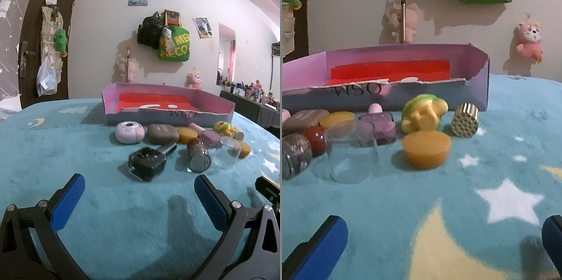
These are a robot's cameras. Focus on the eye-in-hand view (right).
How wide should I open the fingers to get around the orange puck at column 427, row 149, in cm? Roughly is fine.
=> 3 cm
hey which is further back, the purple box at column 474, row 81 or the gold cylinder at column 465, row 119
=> the purple box
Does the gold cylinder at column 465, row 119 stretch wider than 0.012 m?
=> yes
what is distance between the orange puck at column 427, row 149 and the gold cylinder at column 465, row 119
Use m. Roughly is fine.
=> 0.06 m
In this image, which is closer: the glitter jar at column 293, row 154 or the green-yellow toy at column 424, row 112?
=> the glitter jar
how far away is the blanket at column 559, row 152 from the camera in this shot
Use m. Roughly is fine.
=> 0.20 m
